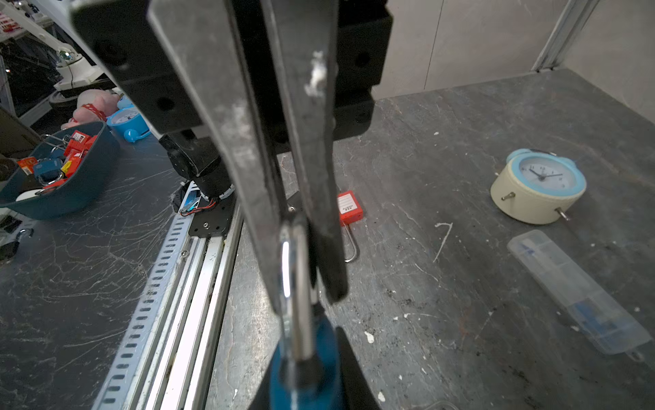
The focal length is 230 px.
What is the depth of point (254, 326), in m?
0.301
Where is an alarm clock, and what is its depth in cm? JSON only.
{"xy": [540, 184], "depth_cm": 29.7}
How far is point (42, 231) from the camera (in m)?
0.474
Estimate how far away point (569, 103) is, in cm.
44.3
